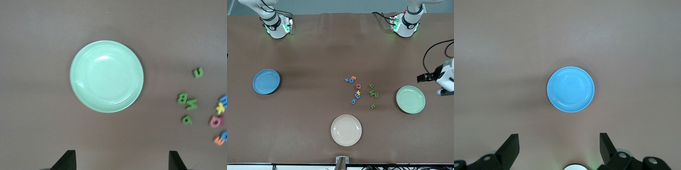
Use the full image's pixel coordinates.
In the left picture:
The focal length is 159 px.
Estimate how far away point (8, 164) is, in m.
0.551
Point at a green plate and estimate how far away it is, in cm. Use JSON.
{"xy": [107, 75], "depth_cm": 45.3}
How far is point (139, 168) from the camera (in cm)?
56.6
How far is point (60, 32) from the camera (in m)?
0.420
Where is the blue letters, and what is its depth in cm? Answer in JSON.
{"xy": [226, 102], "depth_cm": 48.7}
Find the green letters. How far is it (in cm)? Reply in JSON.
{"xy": [187, 102], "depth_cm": 48.2}
